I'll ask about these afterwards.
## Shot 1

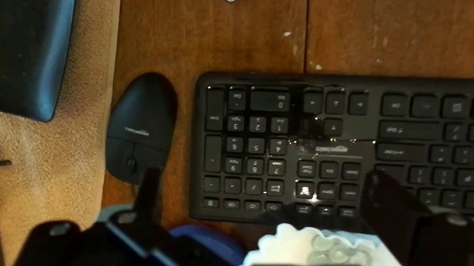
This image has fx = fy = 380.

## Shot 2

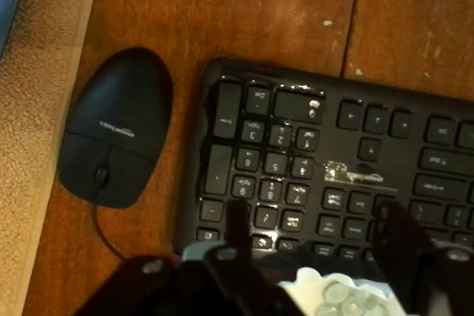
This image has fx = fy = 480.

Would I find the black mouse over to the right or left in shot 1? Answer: left
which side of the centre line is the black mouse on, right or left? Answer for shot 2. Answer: left
